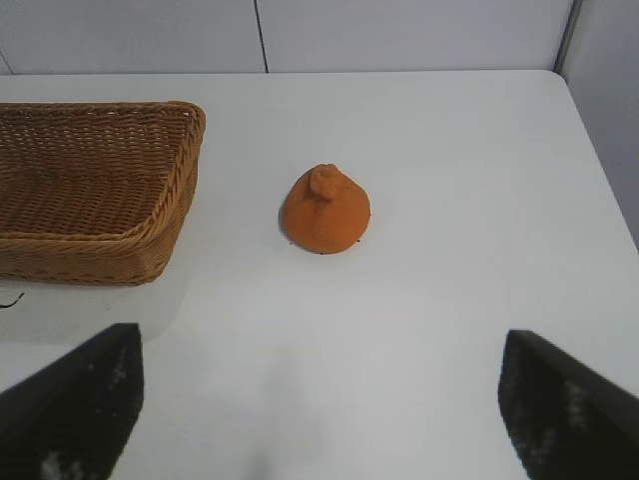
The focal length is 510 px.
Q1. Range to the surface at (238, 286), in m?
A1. Roughly 0.445 metres.

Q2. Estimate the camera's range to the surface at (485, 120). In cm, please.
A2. Roughly 59.7 centimetres.

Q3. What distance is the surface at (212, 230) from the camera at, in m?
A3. Roughly 0.493 metres.

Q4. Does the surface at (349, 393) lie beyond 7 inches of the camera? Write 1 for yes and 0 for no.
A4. 1

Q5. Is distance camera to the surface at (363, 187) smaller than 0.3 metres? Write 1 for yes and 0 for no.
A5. 0

